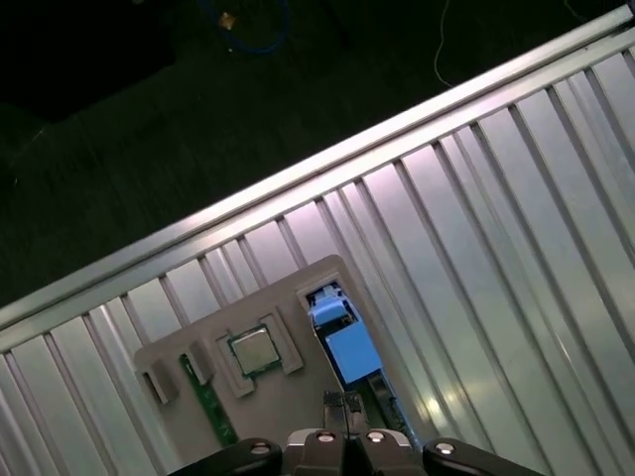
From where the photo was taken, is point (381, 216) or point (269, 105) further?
point (269, 105)

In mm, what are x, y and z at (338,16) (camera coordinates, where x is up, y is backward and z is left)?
(686, -1182, -64)

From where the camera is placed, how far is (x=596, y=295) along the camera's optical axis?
35.8 centimetres

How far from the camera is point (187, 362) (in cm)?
32.5

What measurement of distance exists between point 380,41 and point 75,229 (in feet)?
3.537

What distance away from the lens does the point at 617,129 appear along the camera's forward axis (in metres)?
0.359

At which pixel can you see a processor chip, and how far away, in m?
[255,349], 0.335 m

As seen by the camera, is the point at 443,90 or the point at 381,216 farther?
the point at 443,90

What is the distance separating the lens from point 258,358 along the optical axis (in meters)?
0.334

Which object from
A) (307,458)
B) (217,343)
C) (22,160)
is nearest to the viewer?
(307,458)

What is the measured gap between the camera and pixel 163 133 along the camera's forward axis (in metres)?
1.168

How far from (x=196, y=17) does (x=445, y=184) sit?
1.135 meters

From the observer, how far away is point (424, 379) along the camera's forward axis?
35.7cm

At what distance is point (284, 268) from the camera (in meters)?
0.356

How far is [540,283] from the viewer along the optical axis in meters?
0.358

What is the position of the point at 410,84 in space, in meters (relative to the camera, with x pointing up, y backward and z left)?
(0.476, -1.180, -0.279)

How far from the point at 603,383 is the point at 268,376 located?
30.7 cm

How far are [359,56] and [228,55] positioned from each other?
395 millimetres

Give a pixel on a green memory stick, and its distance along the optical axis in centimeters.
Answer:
[213,411], 32.7 centimeters
